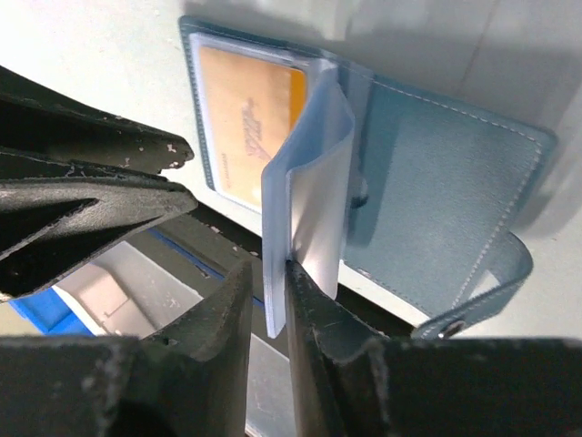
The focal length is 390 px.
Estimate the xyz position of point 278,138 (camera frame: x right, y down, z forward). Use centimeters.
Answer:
(-0.6, -3.7, 18.0)

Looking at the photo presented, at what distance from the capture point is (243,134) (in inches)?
7.67

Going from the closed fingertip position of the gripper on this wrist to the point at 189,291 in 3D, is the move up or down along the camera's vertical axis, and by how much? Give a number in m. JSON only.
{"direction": "down", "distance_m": 0.057}

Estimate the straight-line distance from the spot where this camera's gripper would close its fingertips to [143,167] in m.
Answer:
0.068

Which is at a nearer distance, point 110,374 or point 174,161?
point 110,374

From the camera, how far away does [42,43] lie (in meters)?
0.271

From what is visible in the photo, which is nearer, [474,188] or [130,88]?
[474,188]

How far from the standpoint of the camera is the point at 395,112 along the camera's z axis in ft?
0.480

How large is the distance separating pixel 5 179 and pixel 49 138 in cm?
3.6

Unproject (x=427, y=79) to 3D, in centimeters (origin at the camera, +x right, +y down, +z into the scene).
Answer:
(4.5, -4.6, 13.3)

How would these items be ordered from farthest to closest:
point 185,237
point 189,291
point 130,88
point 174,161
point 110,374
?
point 189,291 → point 185,237 → point 130,88 → point 174,161 → point 110,374

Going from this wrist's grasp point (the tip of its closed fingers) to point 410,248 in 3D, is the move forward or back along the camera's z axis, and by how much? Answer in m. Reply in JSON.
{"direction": "forward", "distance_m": 0.036}

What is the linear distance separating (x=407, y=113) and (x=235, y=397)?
0.371ft

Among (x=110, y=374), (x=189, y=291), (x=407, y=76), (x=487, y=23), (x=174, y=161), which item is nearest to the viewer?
(x=110, y=374)

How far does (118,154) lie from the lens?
0.507ft

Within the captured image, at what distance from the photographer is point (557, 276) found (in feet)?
0.492

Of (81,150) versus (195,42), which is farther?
(195,42)

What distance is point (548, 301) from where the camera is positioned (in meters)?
0.159

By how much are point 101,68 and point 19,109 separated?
0.433 ft

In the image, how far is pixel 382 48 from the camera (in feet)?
0.442

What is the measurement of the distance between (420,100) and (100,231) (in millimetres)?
128

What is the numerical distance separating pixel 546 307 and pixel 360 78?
0.385 ft

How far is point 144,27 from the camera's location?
0.648ft

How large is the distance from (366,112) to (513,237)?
0.073 m

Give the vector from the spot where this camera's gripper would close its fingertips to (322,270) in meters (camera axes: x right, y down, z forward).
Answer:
(0.022, 0.004, 0.017)

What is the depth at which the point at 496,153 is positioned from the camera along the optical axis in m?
0.135

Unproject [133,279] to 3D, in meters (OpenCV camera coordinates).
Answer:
(-0.209, 0.081, 0.506)
